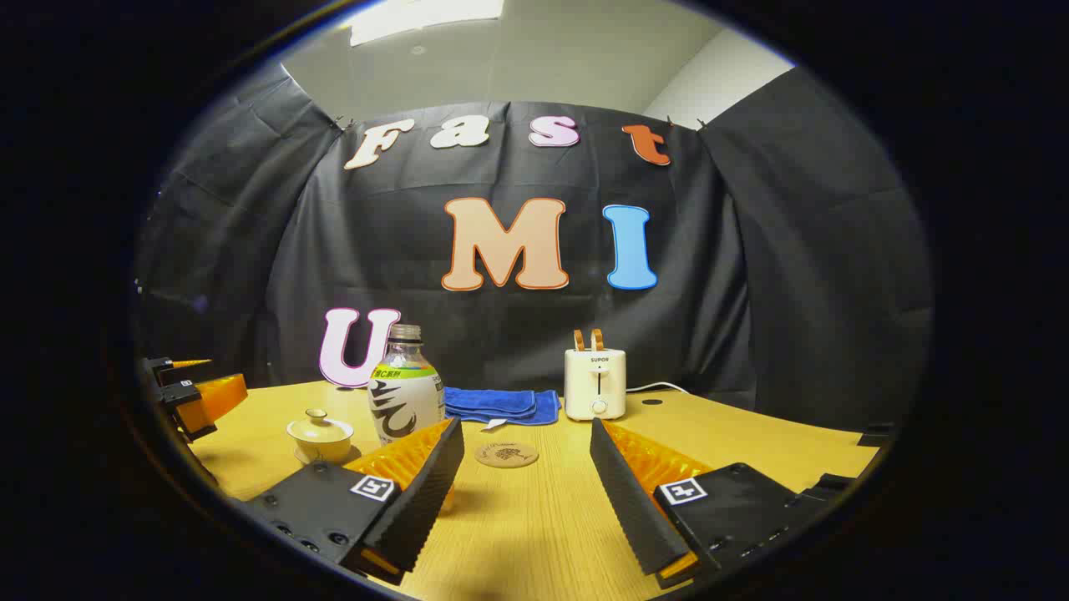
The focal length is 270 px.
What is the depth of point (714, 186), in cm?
74.5
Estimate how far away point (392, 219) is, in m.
0.762
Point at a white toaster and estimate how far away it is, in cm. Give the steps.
Location: (595, 384)
Opposite edges: (564, 384), (625, 384)
Apparent size = 625 - 564 = 61 px
Physical size ≈ 12.3 cm
Depth = focal length × physical size / apparent size = 270 × 12.3 / 61 = 54.4 cm
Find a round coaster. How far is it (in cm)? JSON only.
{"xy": [506, 454], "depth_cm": 34.2}
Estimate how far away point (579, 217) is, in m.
0.793
